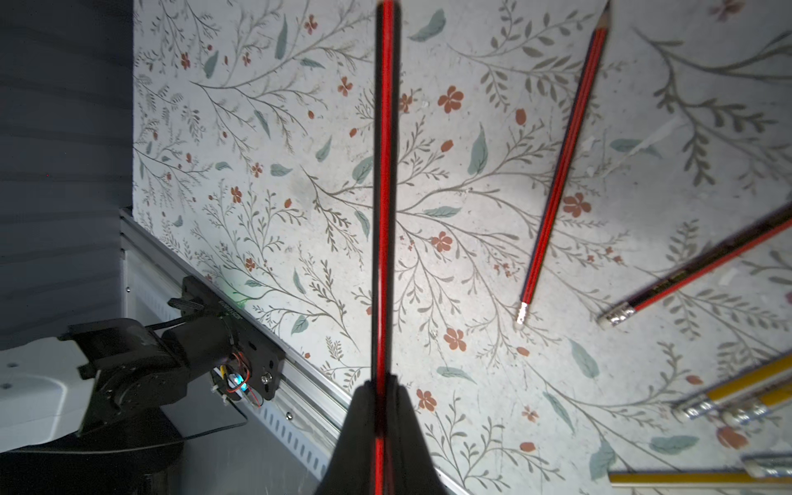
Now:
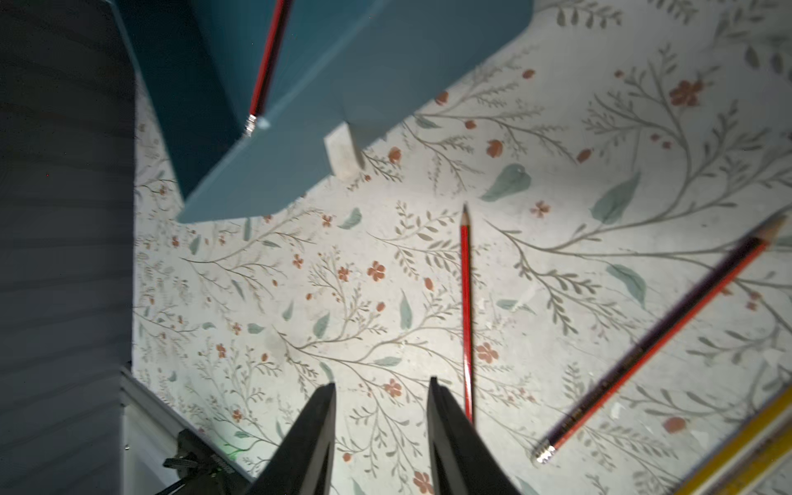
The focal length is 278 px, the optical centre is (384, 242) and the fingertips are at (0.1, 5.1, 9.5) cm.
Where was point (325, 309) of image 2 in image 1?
[372, 148]
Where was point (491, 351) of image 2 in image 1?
[583, 203]
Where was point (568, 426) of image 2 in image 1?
[660, 288]
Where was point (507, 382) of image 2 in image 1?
[593, 239]
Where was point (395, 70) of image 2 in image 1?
out of view
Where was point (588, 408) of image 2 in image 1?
[694, 271]
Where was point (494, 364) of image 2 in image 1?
[582, 219]
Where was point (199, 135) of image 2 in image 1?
out of view
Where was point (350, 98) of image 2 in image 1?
out of view
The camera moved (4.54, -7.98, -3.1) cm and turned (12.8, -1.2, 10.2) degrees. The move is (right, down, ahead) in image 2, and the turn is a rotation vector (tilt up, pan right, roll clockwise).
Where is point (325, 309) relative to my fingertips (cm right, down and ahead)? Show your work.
In image 1: (372, 148)
Lens distortion: small, but non-square pixels can throw off triangulation
Depth by eye ≈ 27.5 cm
Right of the camera ≈ -5.8 cm
Down from the camera ≈ 6.2 cm
From the fingertips = (right, down, depth) − fingertips = (-5.8, 6.2, 27.5) − (0.1, 5.1, 9.5) = (-5.9, 1.1, 18.0) cm
If I closed now, would that point be between the fingertips? no
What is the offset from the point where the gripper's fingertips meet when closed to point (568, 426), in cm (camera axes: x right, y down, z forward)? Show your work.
In image 1: (660, 288)
Lens distortion: small
Without the rotation = (660, 288) rotated by (-12.8, 1.2, -10.2) degrees = (694, 302)
Disparity in x = 694 − 568 = 126 px
Pixels from centre = 694 − 384 = 310 px
Depth = (focal length × move right − pixels from centre × move ahead) ÷ disparity = (278 × 4.54 − 310 × (-3.1)) ÷ 126 = (1262.12 − (-961)) ÷ 126 = 2223.12 ÷ 126 = 17.6 cm
Right of the camera ≈ 11.7 cm
Down from the camera ≈ 10.9 cm
From the fingertips = (right, down, depth) − fingertips = (11.7, 10.9, 17.6) − (0.1, 5.1, 9.5) = (11.6, 5.8, 8.1) cm
If I closed now, would that point be between the fingertips? no
